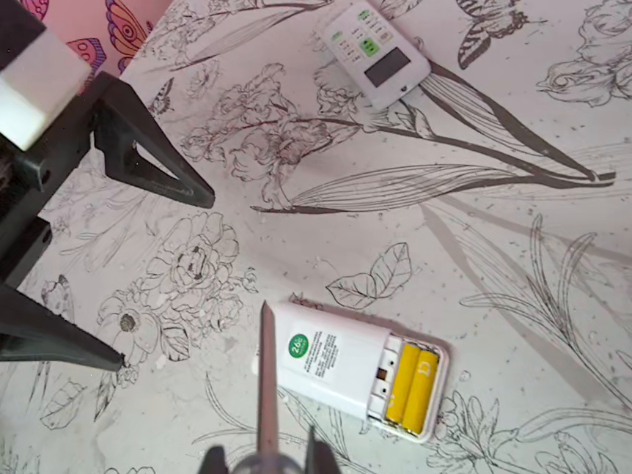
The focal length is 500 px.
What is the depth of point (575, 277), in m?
0.284
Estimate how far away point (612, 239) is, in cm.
28.3
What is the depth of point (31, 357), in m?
0.234
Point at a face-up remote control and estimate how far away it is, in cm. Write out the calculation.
Location: (372, 51)
Opposite edges: (349, 74), (399, 33)
Span in pixels = sqrt((399 - 349)^2 + (74 - 33)^2) = 65 px
Real span: about 5.5 cm
Distance from the camera = focal length * real span / span in pixels = 500 * 5.5 / 65 = 42.3 cm
